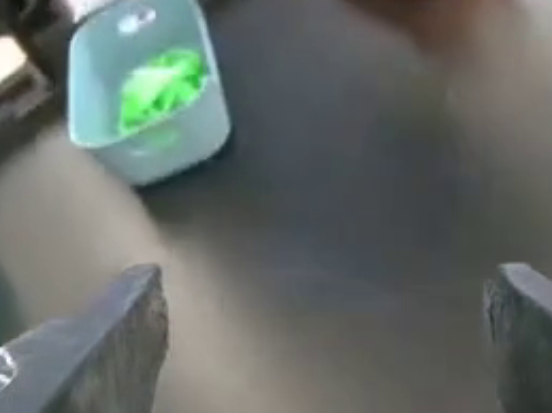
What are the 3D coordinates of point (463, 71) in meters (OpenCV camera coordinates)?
(0.123, -0.089, 0.457)

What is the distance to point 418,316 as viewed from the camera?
14.36 inches

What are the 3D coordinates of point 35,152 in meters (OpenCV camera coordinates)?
(-0.199, -0.045, 0.572)

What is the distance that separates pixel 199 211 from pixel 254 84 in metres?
0.117

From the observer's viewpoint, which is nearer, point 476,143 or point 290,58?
point 476,143

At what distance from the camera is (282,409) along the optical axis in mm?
360

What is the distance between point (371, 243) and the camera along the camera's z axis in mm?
401

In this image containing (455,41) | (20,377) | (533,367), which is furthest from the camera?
(455,41)

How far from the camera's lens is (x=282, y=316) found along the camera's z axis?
0.394 meters

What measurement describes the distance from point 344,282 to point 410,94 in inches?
5.67

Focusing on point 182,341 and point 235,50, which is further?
point 235,50

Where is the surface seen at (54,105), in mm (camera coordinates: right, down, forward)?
(-191, -87, 595)

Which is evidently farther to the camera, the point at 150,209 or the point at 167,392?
the point at 150,209

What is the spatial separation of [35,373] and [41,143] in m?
0.538

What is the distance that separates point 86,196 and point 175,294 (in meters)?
0.132

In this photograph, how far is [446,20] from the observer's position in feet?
1.611

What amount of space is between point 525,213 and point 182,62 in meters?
0.277

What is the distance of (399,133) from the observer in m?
0.444

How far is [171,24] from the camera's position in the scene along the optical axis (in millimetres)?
552

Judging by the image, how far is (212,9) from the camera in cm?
60.5

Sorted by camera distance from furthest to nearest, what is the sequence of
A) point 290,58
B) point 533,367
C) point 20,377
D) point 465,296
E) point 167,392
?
1. point 290,58
2. point 167,392
3. point 465,296
4. point 533,367
5. point 20,377

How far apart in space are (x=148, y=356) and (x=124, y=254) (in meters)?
0.381

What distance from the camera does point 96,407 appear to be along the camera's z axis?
7.6 cm
